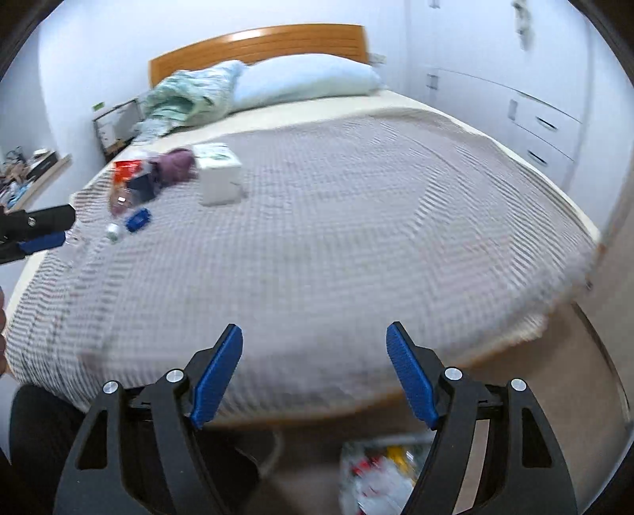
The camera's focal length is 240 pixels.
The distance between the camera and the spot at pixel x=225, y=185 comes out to 38 cm.
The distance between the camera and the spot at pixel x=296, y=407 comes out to 23 cm.
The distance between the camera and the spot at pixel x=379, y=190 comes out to 39 cm.
